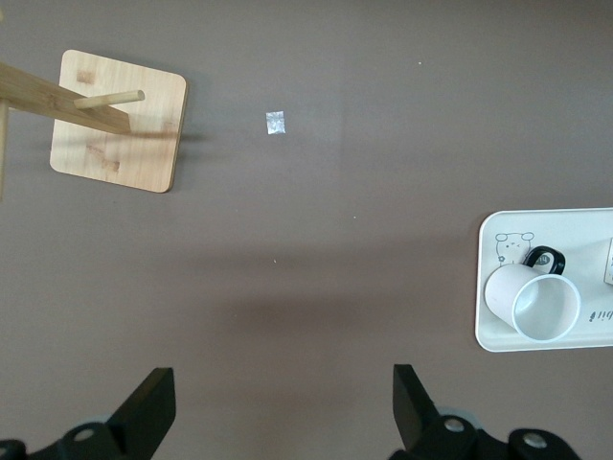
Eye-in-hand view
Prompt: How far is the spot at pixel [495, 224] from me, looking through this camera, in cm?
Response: 54.7 cm.

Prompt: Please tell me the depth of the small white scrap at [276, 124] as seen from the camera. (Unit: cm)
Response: 51.1 cm.

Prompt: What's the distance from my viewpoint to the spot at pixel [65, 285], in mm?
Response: 525 mm.

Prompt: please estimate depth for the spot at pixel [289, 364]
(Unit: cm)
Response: 56.1 cm.

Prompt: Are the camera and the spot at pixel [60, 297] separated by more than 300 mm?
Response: Yes.

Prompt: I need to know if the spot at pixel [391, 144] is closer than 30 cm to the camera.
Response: No.

